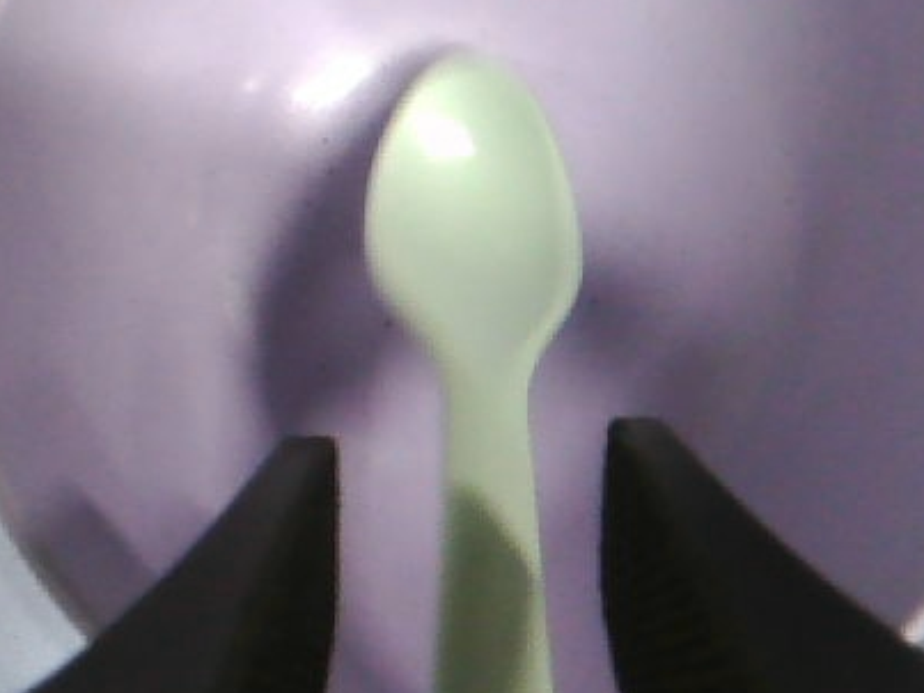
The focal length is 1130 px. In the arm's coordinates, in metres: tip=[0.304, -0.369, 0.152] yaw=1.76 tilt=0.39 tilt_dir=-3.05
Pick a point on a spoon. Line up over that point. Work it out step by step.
Spoon: at (473, 237)
Spot straight below the gripper: (461, 476)
Offset right in the image ≈ 0.003 m
Offset up in the image ≈ 0.028 m
Image right, in the arm's axes = (cos(yaw), sin(yaw)) = (cos(1.76), sin(1.76)) = (-0.188, 0.982)
Image up, in the arm's axes = (-sin(yaw), cos(yaw)) = (-0.982, -0.188)
Move = offset right * image right + offset up * image up = 0.003 * (-0.188, 0.982) + 0.028 * (-0.982, -0.188) = (-0.028, -0.002) m
New position = tip + move = (0.304, -0.369) + (-0.028, -0.002) = (0.276, -0.371) m
Length of the move = sqrt((-0.028)^2 + (-0.002)^2) = 0.028 m
Lined up to begin with (within 0.02 m)? 0.028 >= 0.02, so no
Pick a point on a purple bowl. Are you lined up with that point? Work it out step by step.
Purple bowl: at (762, 26)
Spot straight below the gripper: (461, 476)
Offset right in the image ≈ 0.046 m
Offset up in the image ≈ 0.060 m
Image right, in the arm's axes = (cos(yaw), sin(yaw)) = (cos(1.76), sin(1.76)) = (-0.188, 0.982)
Image up, in the arm's axes = (-sin(yaw), cos(yaw)) = (-0.982, -0.188)
Move = offset right * image right + offset up * image up = 0.046 * (-0.188, 0.982) + 0.060 * (-0.982, -0.188) = (-0.068, 0.034) m
New position = tip + move = (0.304, -0.369) + (-0.068, 0.034) = (0.236, -0.335) m
Length of the move = sqrt((-0.068)^2 + 0.034^2) = 0.076 m
Lined up (within 0.02 m)? 0.076 >= 0.02, so no
